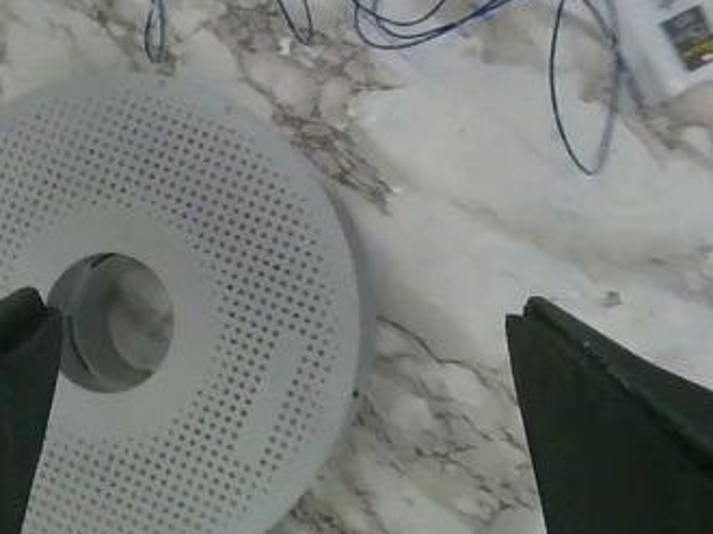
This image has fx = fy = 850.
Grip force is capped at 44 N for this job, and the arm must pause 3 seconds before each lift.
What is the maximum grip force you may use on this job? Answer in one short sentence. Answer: The maximum grip force is 44 N.
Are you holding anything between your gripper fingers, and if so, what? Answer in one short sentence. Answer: I'm not gripping anything; my fingers are wide open.
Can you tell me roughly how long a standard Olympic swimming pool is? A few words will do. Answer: About 50 metres
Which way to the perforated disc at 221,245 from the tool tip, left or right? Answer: My answer: left.
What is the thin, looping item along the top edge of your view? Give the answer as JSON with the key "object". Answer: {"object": "blue wire or thread"}
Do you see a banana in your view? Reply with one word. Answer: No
